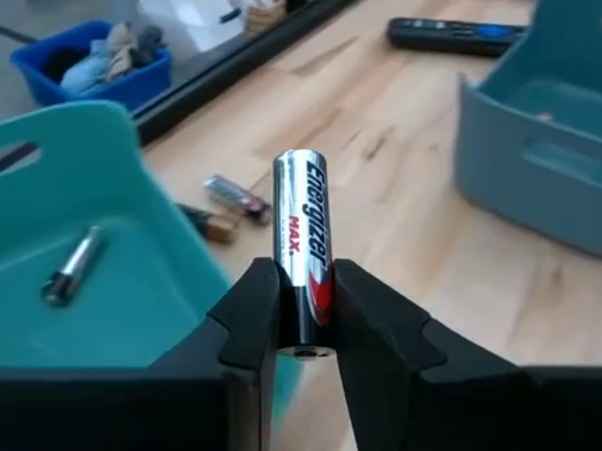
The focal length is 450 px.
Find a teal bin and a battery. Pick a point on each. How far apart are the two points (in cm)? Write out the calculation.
Teal bin: at (581, 144), depth: about 21.5 cm
Battery: at (302, 236), depth: about 10.6 cm
Offset across the image: about 14.8 cm
Depth offset = 21.5 - 10.6 = 10.9 cm
Total distance = sqrt(offset across the image^2 + depth offset^2) = sqrt(14.8^2 + 10.9^2) = 18.4 cm
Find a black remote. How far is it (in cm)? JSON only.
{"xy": [463, 38], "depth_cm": 42.0}
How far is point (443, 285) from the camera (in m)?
0.249
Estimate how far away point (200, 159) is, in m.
0.335
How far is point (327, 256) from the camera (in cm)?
10.6
